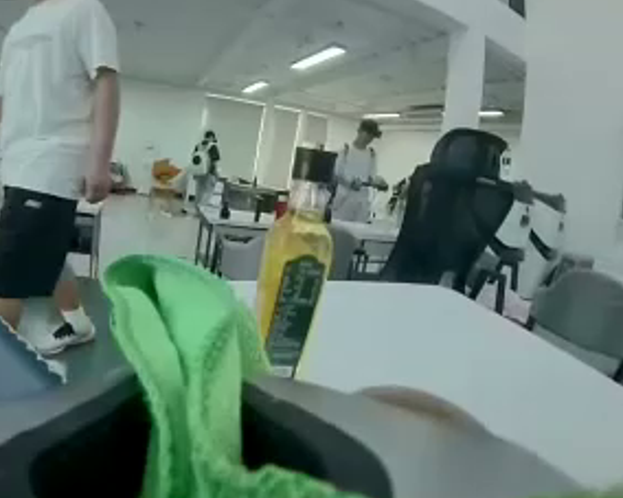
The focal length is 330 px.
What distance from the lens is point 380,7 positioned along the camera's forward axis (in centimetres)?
282.2

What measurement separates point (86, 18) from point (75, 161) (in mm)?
422

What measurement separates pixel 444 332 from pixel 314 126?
5.722 meters

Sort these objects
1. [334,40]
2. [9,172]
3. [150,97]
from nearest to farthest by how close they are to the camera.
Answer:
[9,172], [334,40], [150,97]

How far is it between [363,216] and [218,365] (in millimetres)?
3161

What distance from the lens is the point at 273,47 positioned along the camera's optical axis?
13.238 feet

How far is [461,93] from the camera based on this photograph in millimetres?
2744

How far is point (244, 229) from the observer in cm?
216.8

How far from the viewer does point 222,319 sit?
0.283 ft

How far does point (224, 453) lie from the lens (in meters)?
0.075

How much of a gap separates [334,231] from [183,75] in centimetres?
502.1

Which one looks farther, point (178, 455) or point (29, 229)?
point (29, 229)

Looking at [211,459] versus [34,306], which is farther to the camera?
[34,306]

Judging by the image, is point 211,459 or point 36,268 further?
point 36,268

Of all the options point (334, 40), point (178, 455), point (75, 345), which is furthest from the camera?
point (334, 40)

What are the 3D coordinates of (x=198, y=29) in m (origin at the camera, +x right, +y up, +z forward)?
(-1.228, 2.752, 3.429)

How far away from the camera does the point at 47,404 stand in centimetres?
6.1

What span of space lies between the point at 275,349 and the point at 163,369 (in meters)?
0.195

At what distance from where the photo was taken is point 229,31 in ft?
11.521

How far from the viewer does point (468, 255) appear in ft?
4.309

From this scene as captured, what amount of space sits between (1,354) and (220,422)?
0.478 ft

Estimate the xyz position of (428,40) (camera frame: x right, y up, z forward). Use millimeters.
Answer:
(1452, 2211, 3436)

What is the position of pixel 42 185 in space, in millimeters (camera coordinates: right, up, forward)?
(-699, 160, 666)
